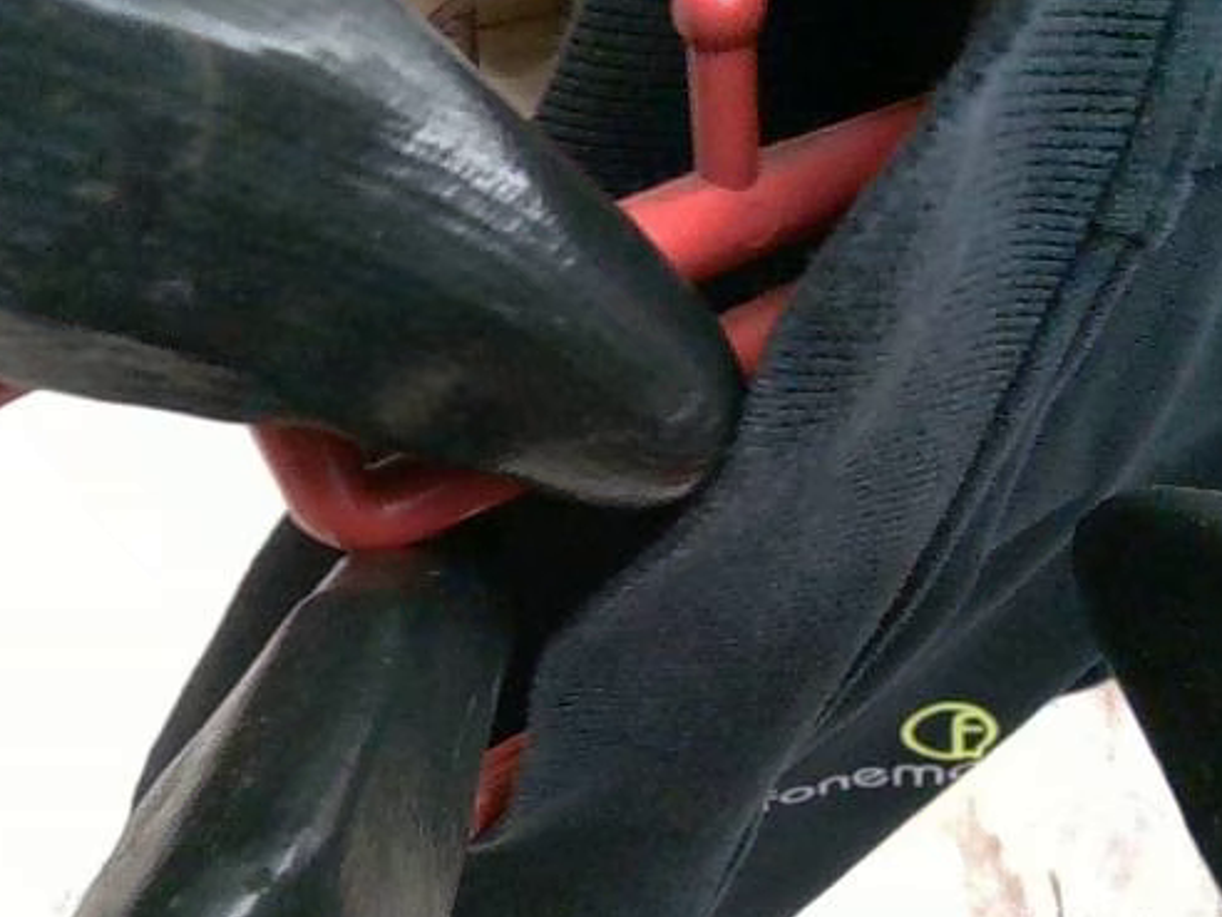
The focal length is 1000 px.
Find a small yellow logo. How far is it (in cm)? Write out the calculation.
Position in the image: (950, 734)
Edges: (900, 731), (999, 731)
Size in pixels = 999 - 900 = 99 px
Real size: about 2.1 cm
Depth = focal length * real size / size in pixels = 1000 * 2.1 / 99 = 21.2 cm
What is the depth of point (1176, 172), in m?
0.085
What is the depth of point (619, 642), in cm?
9.2
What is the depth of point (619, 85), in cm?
8.9
